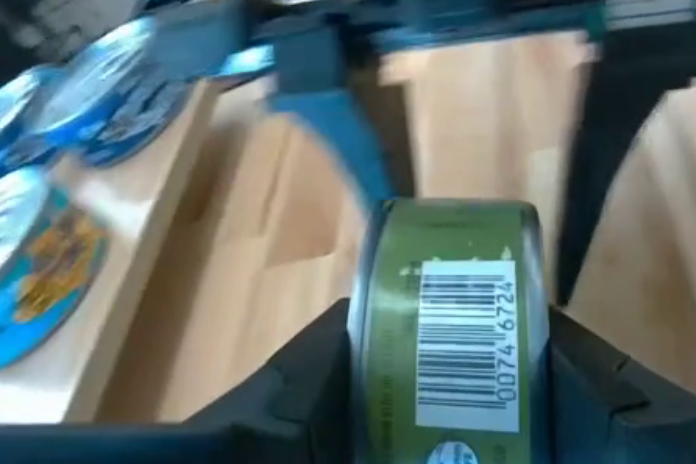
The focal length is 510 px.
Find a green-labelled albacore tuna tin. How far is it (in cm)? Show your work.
Position in the image: (448, 310)
Edge pixels: (353, 356), (545, 356)
Apparent size = 545 - 353 = 192 px
Actual size ~ 3.1 cm
Depth = focal length * actual size / apparent size = 510 * 3.1 / 192 = 8.2 cm
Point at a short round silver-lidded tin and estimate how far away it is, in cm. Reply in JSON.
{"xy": [0, 283], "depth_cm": 18.7}
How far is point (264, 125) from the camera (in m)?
0.315
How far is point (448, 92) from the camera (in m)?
0.256
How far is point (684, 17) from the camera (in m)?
0.113
